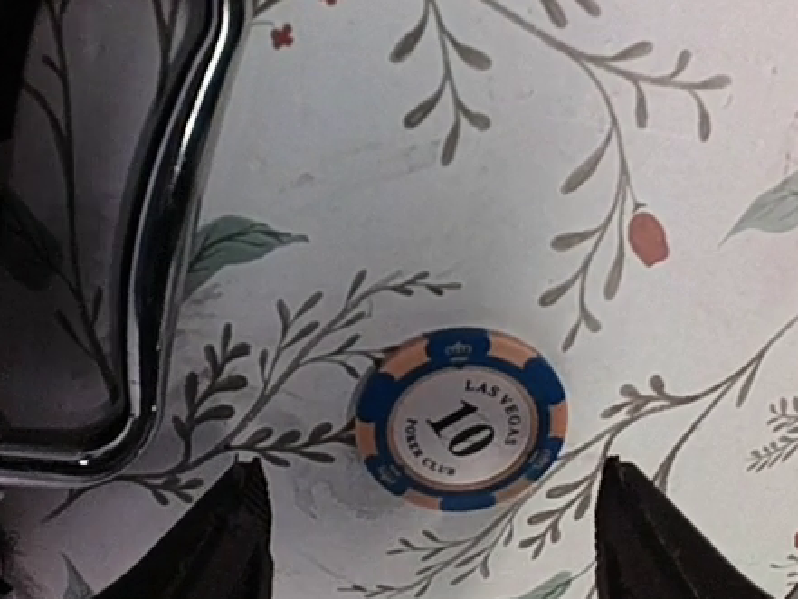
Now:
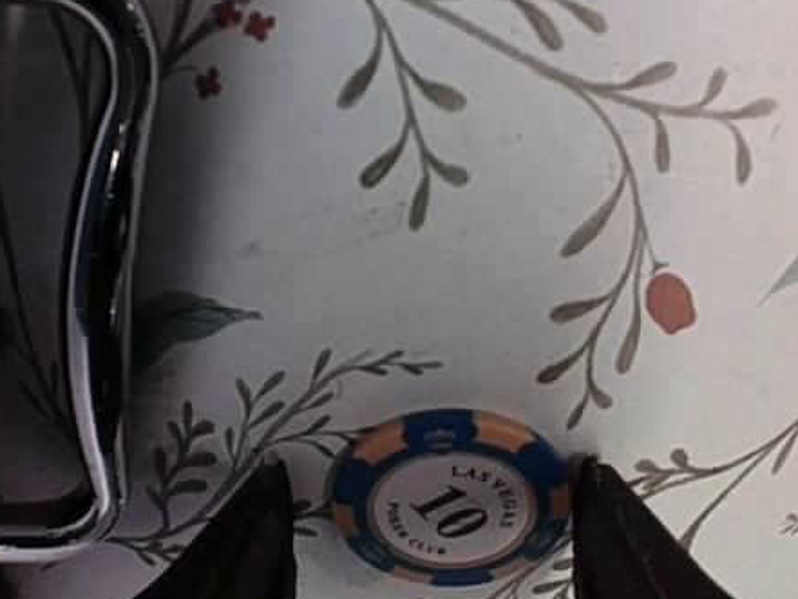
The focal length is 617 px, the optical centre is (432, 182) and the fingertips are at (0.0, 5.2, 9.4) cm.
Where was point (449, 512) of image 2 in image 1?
[461, 428]
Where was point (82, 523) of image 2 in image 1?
[113, 446]
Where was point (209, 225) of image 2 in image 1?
[269, 156]
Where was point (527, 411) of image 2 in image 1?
[530, 331]
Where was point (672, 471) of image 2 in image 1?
[651, 397]
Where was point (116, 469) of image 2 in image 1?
[154, 390]
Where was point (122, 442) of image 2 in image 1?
[163, 362]
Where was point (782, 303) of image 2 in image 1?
[738, 245]
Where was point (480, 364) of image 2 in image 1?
[493, 286]
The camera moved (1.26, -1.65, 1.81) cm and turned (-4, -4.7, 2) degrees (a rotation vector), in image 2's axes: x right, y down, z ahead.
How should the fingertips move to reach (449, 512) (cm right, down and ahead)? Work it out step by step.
Same point in image 1: (461, 428)
Lens distortion: too large to triangulate
Estimated depth ≈ 9.3 cm
Right of the camera ≈ 0.3 cm
Down from the camera ≈ 5.5 cm
From the fingertips = (right, down, depth) − fingertips = (0.3, 5.5, 9.3) − (0.0, 5.2, 9.4) = (0.3, 0.3, -0.1) cm
Between the fingers? yes
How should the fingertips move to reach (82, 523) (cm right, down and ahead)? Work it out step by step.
Same point in image 1: (113, 446)
Lens distortion: too large to triangulate
Estimated depth ≈ 8.5 cm
Right of the camera ≈ -6.1 cm
Down from the camera ≈ 6.0 cm
From the fingertips = (right, down, depth) − fingertips = (-6.1, 6.0, 8.5) − (0.0, 5.2, 9.4) = (-6.1, 0.8, -0.9) cm
Between the fingers? no
